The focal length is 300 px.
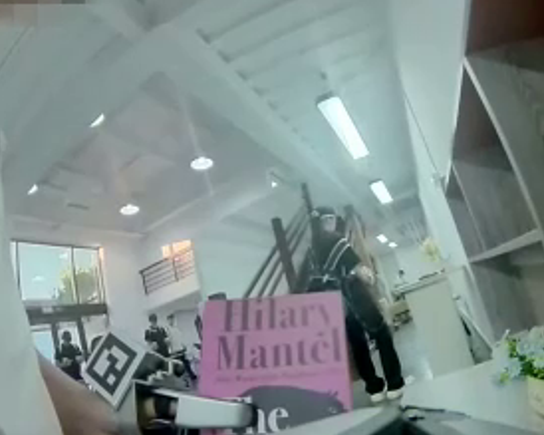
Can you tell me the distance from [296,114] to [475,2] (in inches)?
113.96

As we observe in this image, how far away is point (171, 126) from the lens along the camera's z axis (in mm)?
2724

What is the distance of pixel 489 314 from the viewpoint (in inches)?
25.97

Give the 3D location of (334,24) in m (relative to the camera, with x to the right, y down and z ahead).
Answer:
(0.346, -1.400, 2.012)

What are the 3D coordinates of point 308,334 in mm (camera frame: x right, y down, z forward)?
(33, 122, 302)

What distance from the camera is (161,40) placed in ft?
6.217

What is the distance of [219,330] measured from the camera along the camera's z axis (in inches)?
13.06

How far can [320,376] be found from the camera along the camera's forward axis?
0.276 metres

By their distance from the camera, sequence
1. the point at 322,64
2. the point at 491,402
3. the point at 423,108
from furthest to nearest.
the point at 322,64
the point at 423,108
the point at 491,402

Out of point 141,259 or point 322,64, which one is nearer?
point 322,64

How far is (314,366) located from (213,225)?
3.913 metres

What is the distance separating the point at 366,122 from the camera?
10.591 feet

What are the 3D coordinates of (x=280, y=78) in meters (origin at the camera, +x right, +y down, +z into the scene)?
(0.020, -1.140, 2.485)

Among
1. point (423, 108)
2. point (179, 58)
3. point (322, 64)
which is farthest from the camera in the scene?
point (322, 64)

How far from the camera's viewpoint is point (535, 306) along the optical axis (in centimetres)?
55.4

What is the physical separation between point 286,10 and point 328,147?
197.6cm

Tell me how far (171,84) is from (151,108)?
0.300m

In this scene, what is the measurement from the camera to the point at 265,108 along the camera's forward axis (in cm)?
275.7

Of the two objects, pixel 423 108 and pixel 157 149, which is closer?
pixel 423 108

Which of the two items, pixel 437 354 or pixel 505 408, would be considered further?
pixel 437 354

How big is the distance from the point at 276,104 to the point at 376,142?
60.70 inches

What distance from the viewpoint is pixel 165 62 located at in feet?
6.773

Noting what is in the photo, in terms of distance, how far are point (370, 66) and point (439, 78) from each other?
1768 mm
